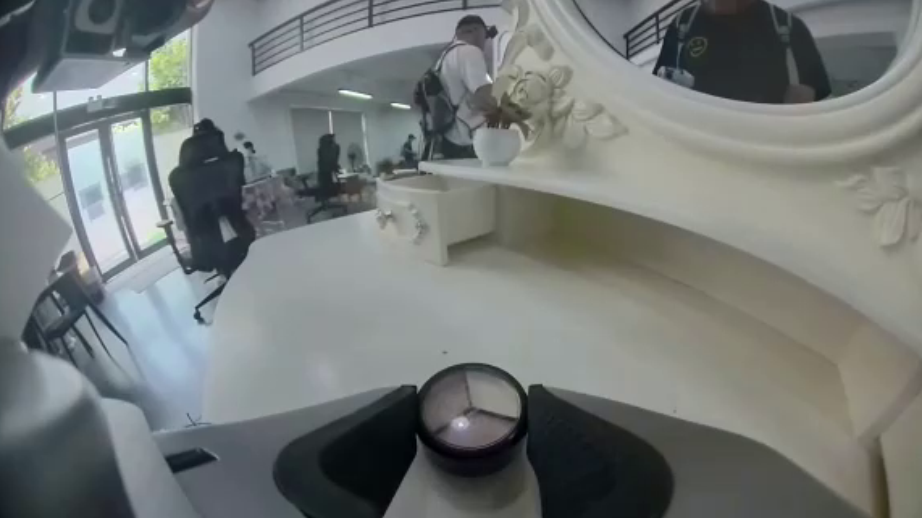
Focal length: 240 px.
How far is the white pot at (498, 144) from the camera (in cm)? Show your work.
True size ≈ 5.6 cm
Edges: (473, 147), (519, 147)
Apparent size = 519 - 473 = 46 px
Distance from the camera = focal length × true size / apparent size = 240 × 5.6 / 46 = 29.2 cm
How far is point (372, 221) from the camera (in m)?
0.390
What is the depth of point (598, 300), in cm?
19.4
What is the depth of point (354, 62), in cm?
241.4
